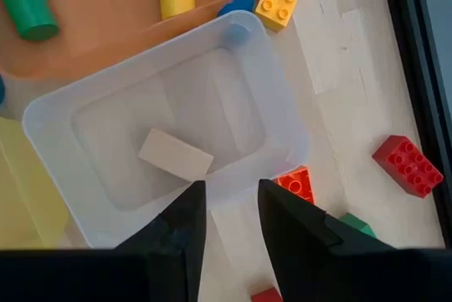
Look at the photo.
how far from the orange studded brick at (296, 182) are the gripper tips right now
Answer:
17.4 centimeters
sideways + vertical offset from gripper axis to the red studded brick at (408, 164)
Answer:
right: 19.8 centimeters / down: 5.4 centimeters
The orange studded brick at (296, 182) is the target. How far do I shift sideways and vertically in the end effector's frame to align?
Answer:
right: 7.9 centimeters / down: 6.5 centimeters
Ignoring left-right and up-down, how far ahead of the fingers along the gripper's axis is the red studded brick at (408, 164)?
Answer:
15.9 centimeters
